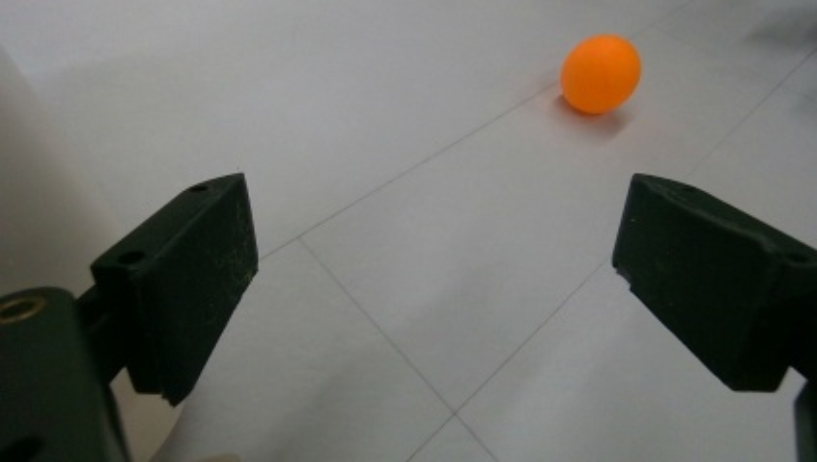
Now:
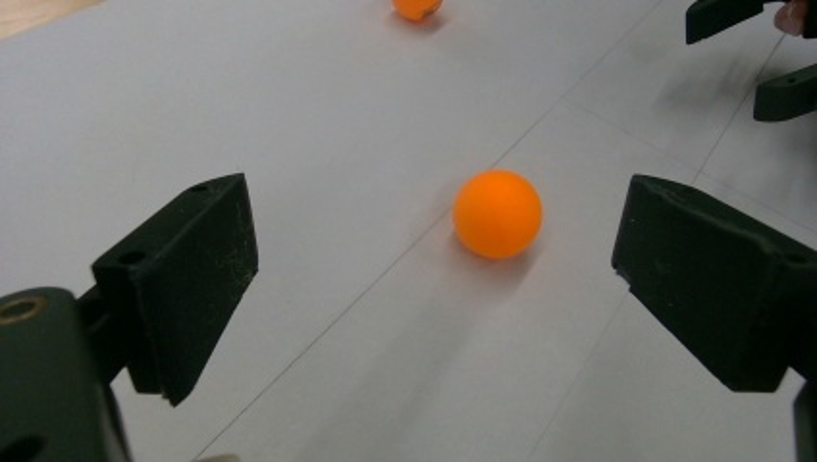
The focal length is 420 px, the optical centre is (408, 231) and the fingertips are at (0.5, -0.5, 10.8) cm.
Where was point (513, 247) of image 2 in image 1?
[615, 94]
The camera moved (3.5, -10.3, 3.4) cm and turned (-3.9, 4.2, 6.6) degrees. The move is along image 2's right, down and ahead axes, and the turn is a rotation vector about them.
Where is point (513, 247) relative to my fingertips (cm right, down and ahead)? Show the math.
Same point in image 1: (615, 94)
Lens distortion: small
Without the rotation = (615, 94) rotated by (3.9, -4.2, -6.6) degrees = (565, 45)
Parallax in y = 45 - 247 = -202 px
Pixels from centre = 45 - 231 = -186 px
Depth = (focal length * move down - pixels from centre * move ahead) / parallax = (420 * (-10.3) - (-186) * 3.4) / (-202) = (-4326 - (-632.4)) / (-202) = -3693.6 / (-202) = 18.3 cm
Right of the camera = (x - centre x) * depth / focal length = (513 - 408) * 18.3 / 420 = 4.6 cm
Down from the camera = (y - centre y) * depth / focal length = (247 - 231) * 18.3 / 420 = 0.7 cm
Offset = (right, down, depth) - fingertips = (4.6, 0.7, 18.3) - (0.5, -0.5, 10.8) = (4.1, 1.2, 7.5) cm
Between the fingers? no
